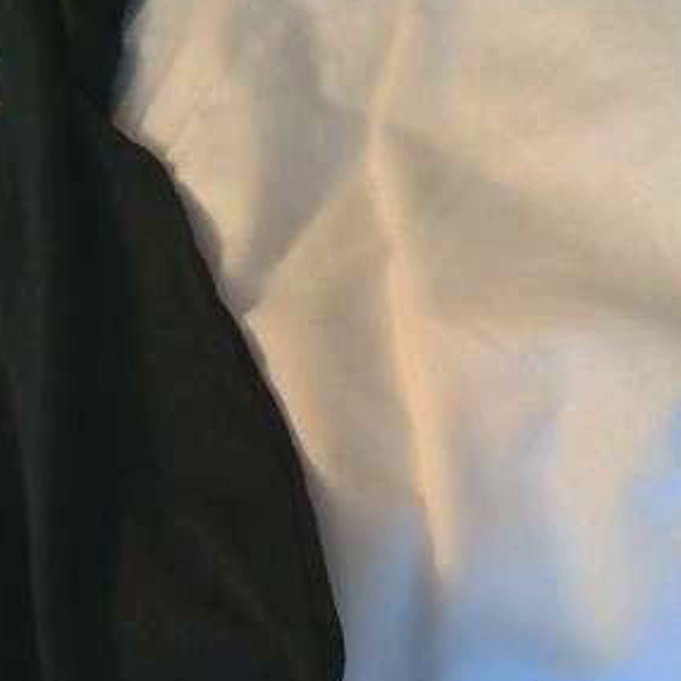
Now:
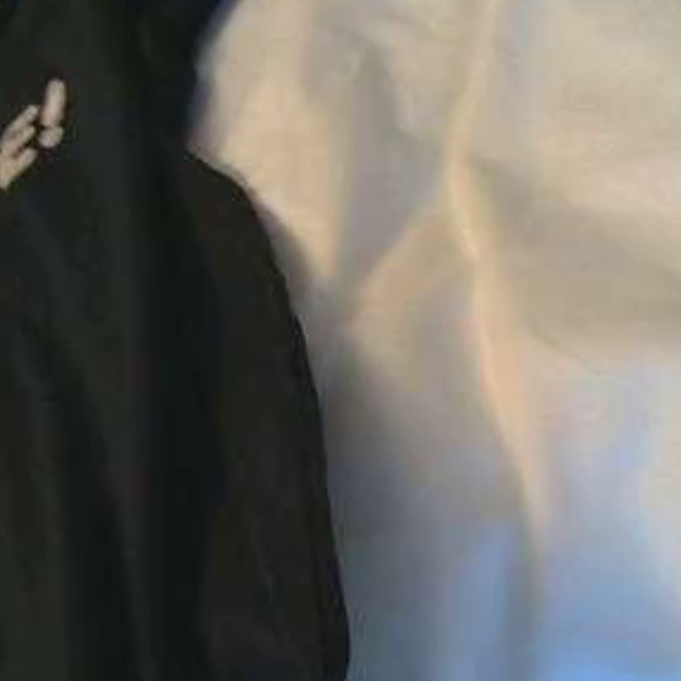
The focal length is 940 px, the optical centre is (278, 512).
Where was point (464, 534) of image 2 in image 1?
[373, 525]
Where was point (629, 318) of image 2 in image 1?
[544, 297]
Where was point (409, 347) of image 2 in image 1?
[322, 328]
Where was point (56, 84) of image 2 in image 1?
out of view
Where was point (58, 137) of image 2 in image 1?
out of view
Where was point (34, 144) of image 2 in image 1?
out of view
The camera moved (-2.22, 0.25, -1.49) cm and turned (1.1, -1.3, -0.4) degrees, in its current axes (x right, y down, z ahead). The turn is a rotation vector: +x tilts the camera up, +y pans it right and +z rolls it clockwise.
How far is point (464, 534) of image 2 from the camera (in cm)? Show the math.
In image 1: (373, 525)
Lens distortion: small
Corrected for the turn = (373, 525) rotated by (-1.1, 1.3, 0.4) degrees = (394, 544)
Disparity in x = 394 - 464 = -70 px
Pixels from centre = 394 - 278 = 116 px
Depth = (focal length * move right - pixels from centre * move ahead) / disparity = (940 * (-2.22) - 116 * (-1.49)) / (-70) = (-2086.8 - (-172.84)) / (-70) = -1913.96 / (-70) = 27.3 cm
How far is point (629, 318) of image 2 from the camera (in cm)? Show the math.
In image 1: (544, 297)
Lens distortion: small
Corrected for the turn = (544, 297) rotated by (-1.1, 1.3, 0.4) degrees = (567, 316)
Disparity in x = 567 - 629 = -62 px
Pixels from centre = 567 - 278 = 289 px
Depth = (focal length * move right - pixels from centre * move ahead) / disparity = (940 * (-2.22) - 289 * (-1.49)) / (-62) = (-2086.8 - (-430.61)) / (-62) = -1656.19 / (-62) = 26.7 cm
